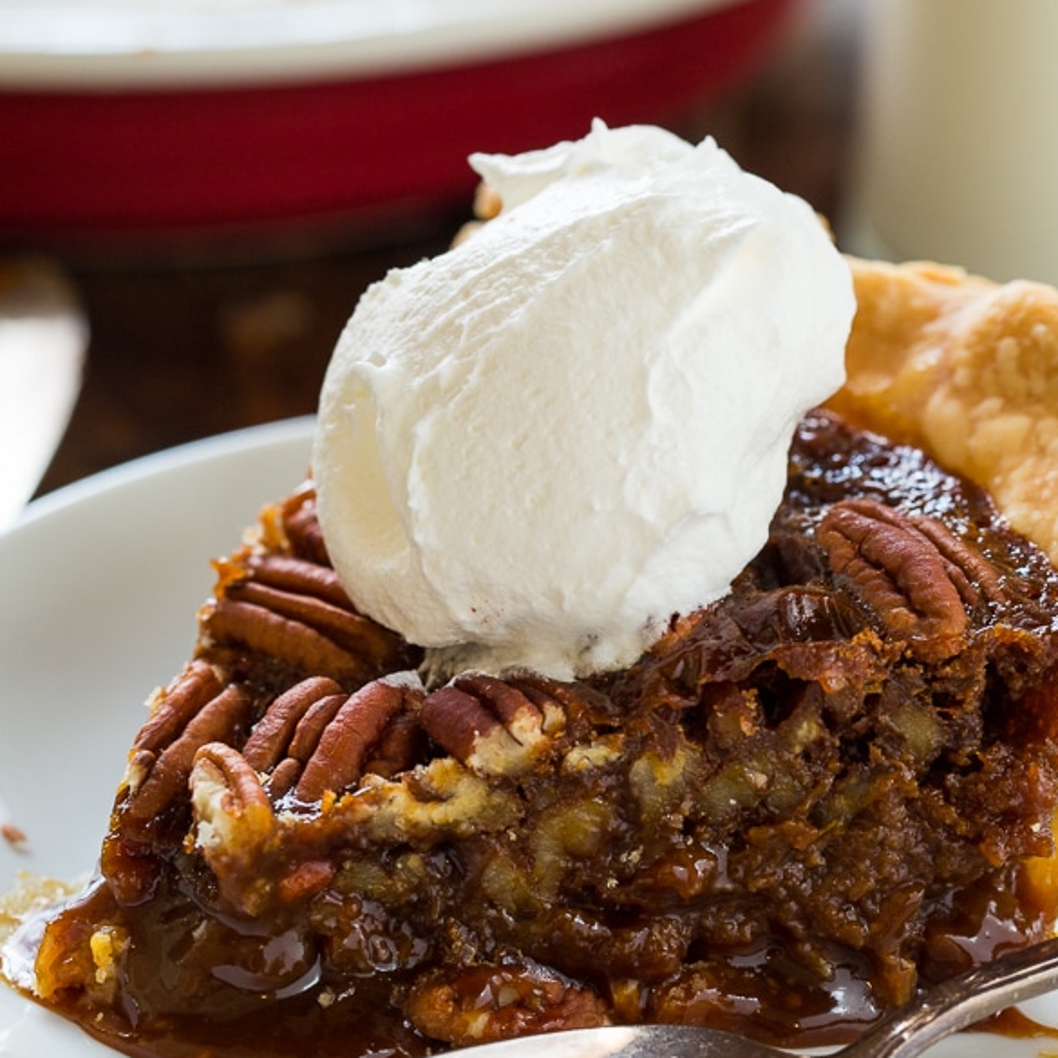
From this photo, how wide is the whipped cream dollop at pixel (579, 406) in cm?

6.0 cm

